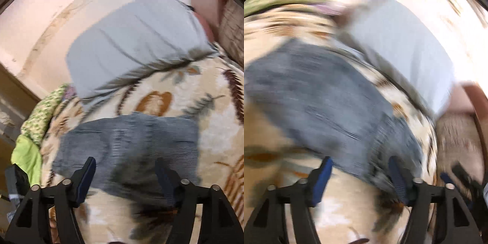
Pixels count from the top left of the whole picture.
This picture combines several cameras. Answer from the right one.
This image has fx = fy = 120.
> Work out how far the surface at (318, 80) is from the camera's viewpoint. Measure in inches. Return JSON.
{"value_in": 5.3}
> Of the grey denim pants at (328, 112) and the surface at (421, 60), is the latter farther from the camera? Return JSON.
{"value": true}
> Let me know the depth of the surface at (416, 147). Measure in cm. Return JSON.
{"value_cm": 23.9}
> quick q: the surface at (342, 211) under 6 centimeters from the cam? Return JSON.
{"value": false}
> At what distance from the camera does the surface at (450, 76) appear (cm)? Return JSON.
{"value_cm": 36.2}
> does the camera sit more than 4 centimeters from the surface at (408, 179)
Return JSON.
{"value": true}
